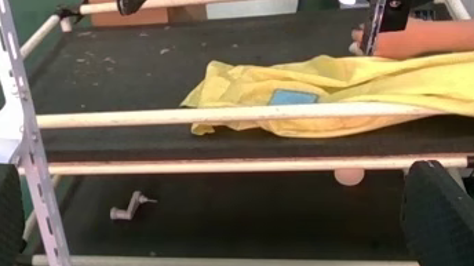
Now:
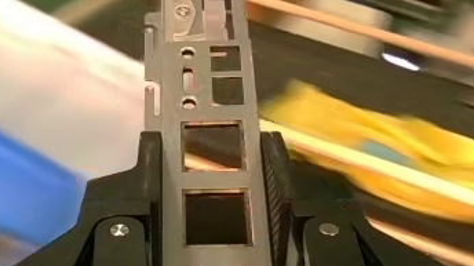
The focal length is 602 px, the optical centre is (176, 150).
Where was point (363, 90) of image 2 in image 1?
[266, 48]
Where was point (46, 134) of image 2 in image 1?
out of view
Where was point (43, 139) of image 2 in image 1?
out of view
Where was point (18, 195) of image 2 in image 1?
out of view
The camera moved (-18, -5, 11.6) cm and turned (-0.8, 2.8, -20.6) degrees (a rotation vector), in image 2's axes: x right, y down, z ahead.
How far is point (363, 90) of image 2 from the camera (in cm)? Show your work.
In image 1: (266, 48)
Lens distortion: small
Without the rotation = (266, 48) rotated by (0.8, -2.8, 20.6) degrees = (268, 73)
Shift in x = 268 − 363 = -95 px
Pixels from centre = 268 − 176 = 92 px
Depth = (focal length × move right − pixels from centre × move ahead) ÷ shift = (602 × (-18) − 92 × 11.6) ÷ (-95) = (-10836 − 1067.2) ÷ (-95) = -11903.2 ÷ (-95) = 125.3 cm
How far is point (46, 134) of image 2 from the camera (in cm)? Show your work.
In image 1: out of view, so can't triangulate
Estimated depth ≈ 46.3 cm
